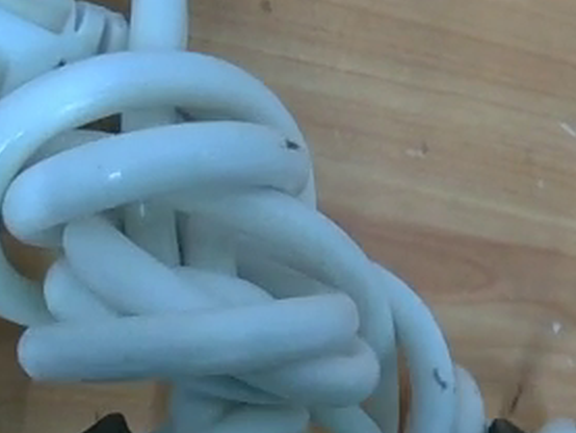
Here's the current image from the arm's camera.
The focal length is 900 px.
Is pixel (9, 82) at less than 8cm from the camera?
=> No
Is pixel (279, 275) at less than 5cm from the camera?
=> No
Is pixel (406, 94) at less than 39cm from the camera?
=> Yes
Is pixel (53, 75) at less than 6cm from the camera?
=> No
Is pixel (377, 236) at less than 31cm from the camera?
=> Yes
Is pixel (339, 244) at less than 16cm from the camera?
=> Yes
